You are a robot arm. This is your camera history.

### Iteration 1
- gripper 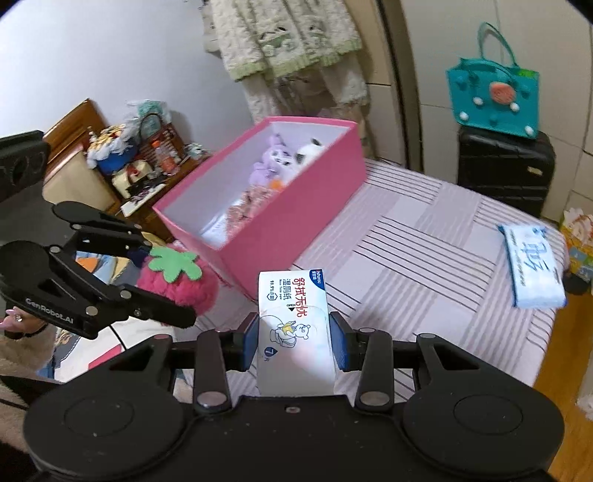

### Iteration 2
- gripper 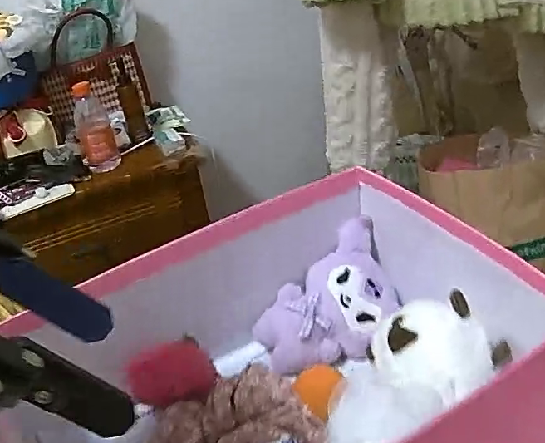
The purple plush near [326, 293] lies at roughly 41.1 centimeters from the camera.
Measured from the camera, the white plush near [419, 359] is 32.7 centimeters away.
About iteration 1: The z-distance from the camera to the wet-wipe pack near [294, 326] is 14.4 centimeters.
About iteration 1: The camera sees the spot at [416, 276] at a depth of 29.5 centimeters.
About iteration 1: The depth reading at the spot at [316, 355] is 13.4 centimeters.
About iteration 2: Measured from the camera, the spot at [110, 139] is 108.2 centimeters away.
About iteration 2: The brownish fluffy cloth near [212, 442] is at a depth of 33.1 centimeters.
